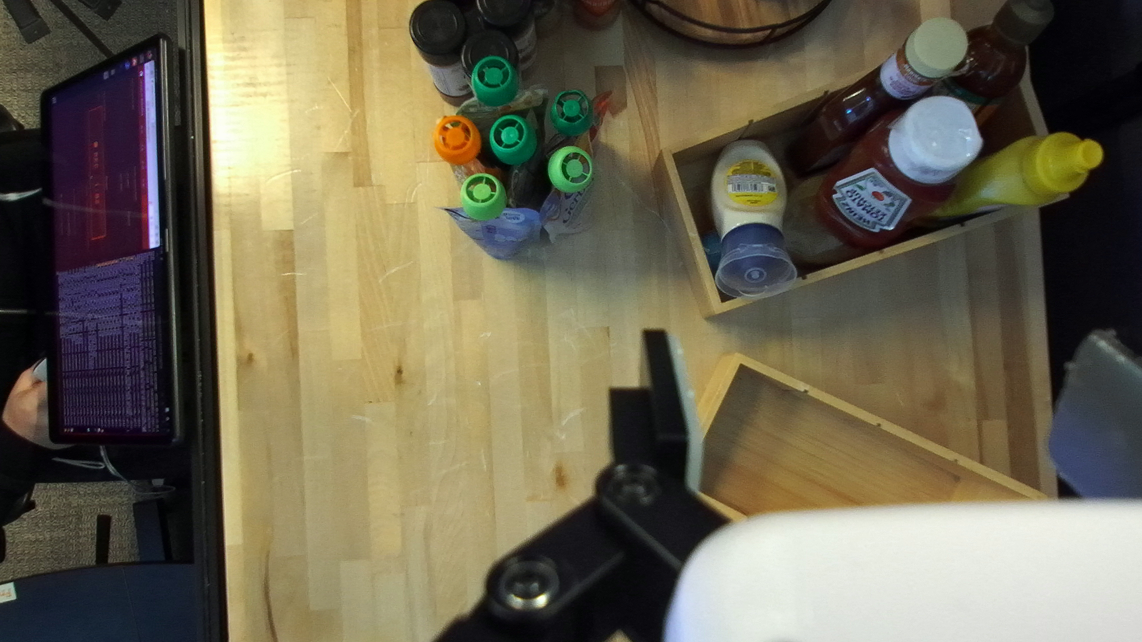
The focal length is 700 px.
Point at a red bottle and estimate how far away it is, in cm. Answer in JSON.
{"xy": [869, 199], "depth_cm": 52.0}
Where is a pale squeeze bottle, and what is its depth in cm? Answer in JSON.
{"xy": [748, 191], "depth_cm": 57.1}
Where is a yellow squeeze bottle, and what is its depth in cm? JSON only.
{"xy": [1022, 171], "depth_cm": 47.6}
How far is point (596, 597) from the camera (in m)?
0.098
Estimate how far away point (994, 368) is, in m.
0.650
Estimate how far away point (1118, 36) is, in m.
0.740
